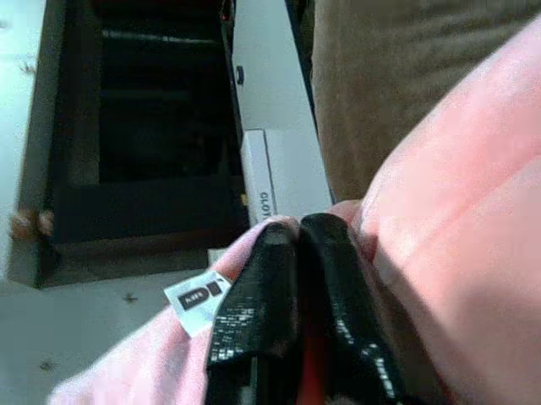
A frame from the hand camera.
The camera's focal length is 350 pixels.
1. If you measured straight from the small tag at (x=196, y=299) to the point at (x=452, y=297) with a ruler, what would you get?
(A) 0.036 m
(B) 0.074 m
(B)
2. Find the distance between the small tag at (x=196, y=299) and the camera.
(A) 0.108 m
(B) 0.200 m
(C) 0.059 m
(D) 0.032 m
(A)
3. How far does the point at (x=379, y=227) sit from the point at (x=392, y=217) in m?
0.004 m
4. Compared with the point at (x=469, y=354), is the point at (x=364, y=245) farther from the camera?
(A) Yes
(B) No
(A)
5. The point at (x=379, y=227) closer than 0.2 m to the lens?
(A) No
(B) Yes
(B)
